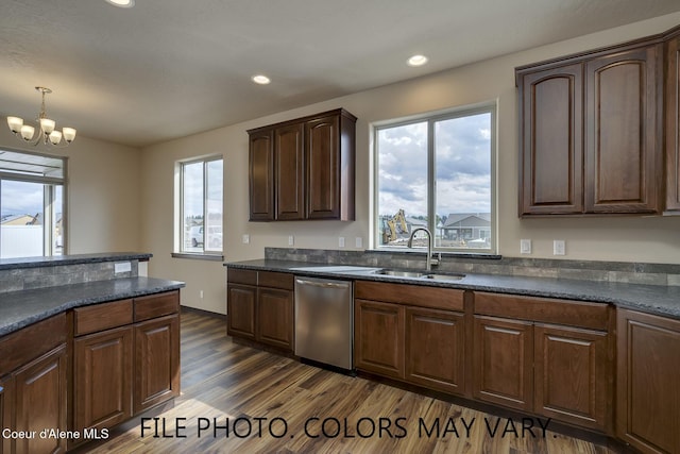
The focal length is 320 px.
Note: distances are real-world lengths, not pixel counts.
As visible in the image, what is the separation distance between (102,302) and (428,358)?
2.19 meters

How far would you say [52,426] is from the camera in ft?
5.18

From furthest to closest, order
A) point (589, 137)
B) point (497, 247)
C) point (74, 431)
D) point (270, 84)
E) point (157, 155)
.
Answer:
point (157, 155) > point (270, 84) > point (497, 247) > point (589, 137) > point (74, 431)

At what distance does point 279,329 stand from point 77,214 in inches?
161

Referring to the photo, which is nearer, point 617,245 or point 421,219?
point 617,245

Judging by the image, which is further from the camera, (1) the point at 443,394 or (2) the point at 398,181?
(2) the point at 398,181

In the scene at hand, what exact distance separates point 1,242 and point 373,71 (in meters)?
5.30

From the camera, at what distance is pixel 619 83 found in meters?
2.03

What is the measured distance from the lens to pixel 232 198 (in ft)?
14.6

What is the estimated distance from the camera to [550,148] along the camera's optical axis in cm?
226

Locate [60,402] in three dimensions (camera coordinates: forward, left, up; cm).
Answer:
(163, 145, -91)

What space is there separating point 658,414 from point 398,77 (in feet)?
9.83

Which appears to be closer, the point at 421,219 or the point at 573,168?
the point at 573,168

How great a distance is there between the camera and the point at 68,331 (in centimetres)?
171

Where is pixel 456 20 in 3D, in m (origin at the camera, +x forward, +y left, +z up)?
(2.19, -0.81, 1.43)

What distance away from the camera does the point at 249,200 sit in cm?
403

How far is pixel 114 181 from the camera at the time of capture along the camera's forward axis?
17.7 ft

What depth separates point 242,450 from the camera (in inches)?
73.0

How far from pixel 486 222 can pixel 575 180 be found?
31.0 inches

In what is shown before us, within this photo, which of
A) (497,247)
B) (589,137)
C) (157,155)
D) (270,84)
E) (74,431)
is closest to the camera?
(74,431)

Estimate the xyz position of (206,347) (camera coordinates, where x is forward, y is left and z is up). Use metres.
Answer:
(3.44, 1.45, -1.31)

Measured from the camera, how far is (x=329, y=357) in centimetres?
283

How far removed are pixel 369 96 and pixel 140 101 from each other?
8.58ft
